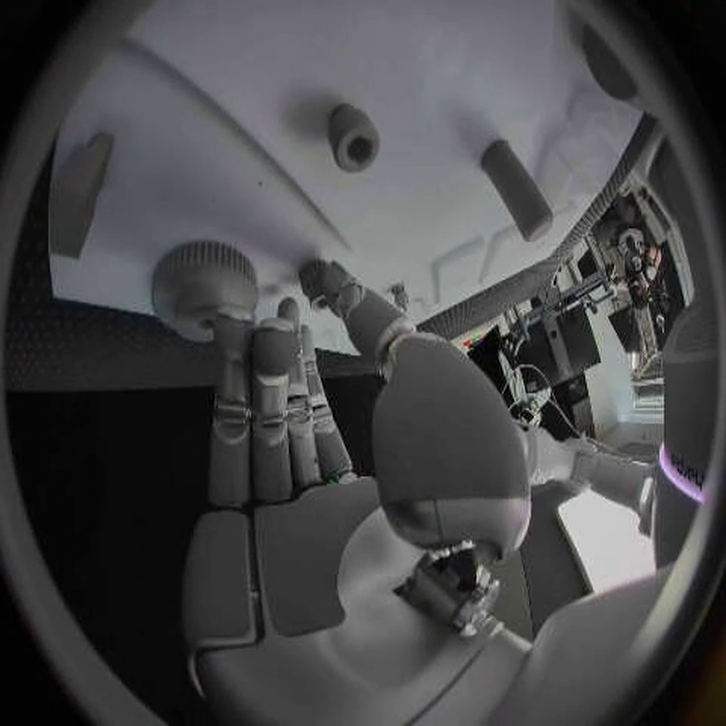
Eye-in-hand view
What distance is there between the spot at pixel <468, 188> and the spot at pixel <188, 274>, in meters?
0.146 m.
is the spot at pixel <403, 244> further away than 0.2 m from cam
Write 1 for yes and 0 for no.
0
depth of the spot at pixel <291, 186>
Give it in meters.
0.071 m.
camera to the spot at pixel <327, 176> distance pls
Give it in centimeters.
6.2 cm.
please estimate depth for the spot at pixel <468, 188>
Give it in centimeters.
8.6 cm.
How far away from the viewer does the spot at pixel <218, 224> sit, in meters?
0.070 m.
